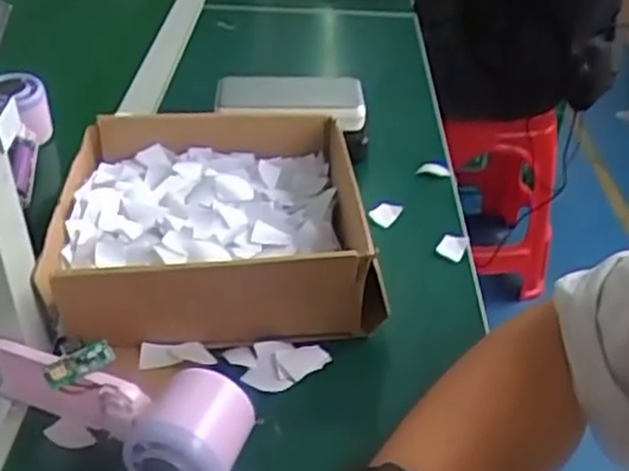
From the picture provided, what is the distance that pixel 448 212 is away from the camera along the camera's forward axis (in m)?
0.654

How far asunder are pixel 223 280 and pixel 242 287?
0.014m

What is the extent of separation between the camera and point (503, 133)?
58.05 inches

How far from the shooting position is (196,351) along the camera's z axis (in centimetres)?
50.6

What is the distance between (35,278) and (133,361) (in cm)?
8.7

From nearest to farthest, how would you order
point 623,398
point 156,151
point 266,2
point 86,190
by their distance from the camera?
point 623,398 < point 86,190 < point 156,151 < point 266,2

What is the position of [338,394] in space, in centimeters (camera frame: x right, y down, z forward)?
(1.6, 10.4, 49.5)

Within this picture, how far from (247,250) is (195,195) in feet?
0.274

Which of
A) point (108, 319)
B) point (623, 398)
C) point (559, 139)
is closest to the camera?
point (623, 398)

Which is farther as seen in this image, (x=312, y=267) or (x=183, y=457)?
(x=312, y=267)

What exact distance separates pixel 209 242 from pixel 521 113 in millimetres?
1078

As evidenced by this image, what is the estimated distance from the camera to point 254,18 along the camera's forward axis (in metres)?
1.069

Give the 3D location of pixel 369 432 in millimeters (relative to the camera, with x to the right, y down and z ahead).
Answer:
(36, 128, 492)

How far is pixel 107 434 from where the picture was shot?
0.446 m

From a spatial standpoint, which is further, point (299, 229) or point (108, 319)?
point (299, 229)

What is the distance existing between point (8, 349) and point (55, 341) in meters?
0.056

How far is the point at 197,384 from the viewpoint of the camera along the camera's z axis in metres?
0.428

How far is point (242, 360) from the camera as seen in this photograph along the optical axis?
0.498 m

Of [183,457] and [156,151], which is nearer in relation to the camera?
[183,457]

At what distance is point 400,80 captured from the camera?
111.2 cm

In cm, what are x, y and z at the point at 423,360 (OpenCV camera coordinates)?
(7.6, 8.7, 52.7)

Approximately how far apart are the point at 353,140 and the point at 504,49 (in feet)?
2.223

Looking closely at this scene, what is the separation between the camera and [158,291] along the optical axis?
0.478m
